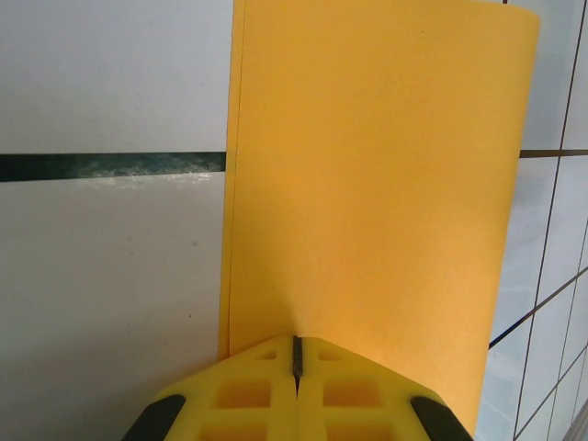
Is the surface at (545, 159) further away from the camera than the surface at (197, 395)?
Yes.
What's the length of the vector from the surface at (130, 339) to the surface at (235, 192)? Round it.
4 cm or so.
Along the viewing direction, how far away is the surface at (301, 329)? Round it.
10 cm from the camera.
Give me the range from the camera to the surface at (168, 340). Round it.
Approximately 7 cm.
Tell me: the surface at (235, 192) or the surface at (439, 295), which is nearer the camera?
The surface at (235, 192) is closest.
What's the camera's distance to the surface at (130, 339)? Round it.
Close to 7 cm.
